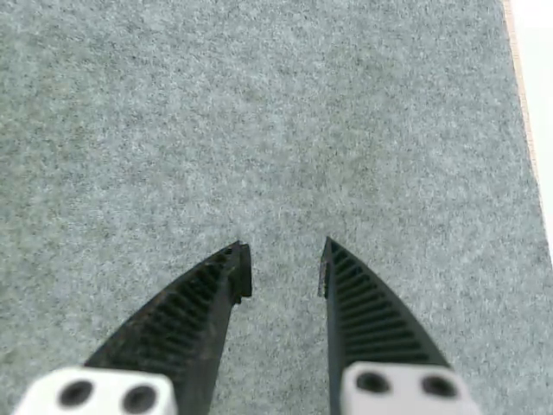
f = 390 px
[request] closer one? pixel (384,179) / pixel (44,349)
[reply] pixel (44,349)
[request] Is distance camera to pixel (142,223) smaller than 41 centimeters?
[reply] yep
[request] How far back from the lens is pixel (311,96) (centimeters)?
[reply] 25.8
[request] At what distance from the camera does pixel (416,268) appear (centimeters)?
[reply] 26.1
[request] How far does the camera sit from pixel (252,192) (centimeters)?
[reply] 23.9
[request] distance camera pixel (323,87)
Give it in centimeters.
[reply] 26.1
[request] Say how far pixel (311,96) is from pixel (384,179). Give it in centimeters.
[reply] 7.4
